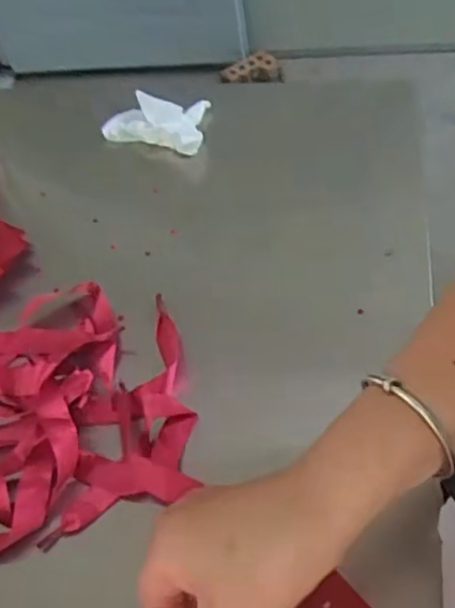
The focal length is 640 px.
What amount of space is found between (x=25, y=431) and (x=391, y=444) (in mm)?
283

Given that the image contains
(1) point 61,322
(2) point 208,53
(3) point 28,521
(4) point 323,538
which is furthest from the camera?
(2) point 208,53

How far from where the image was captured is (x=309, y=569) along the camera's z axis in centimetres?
27.7

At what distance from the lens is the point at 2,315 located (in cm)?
58.5

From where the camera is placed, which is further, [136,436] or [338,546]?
[136,436]

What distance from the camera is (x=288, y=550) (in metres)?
0.276

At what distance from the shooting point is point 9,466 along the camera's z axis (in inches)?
17.80

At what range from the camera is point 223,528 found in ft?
0.940

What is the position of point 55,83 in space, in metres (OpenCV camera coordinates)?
(-0.581, -0.745, 2.181)

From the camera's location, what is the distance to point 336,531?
0.279m

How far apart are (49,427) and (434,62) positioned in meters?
1.954

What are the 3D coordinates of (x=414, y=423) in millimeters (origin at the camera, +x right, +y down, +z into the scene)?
(85, 54, 289)

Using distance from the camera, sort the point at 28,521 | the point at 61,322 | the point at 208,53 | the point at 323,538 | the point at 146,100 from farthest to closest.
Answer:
the point at 208,53 > the point at 146,100 > the point at 61,322 > the point at 28,521 > the point at 323,538

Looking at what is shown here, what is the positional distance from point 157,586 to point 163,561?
0.042 ft

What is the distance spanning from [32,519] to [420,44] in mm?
2041

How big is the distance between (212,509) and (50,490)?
196 mm

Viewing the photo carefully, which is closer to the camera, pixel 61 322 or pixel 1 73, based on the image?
pixel 61 322

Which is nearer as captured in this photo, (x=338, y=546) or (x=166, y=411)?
(x=338, y=546)

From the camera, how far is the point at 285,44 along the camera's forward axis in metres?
2.191

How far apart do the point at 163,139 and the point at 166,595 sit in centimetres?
45.7

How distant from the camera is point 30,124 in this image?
31.03 inches

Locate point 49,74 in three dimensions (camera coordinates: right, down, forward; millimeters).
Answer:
(-600, -776, 2187)

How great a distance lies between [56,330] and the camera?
528mm
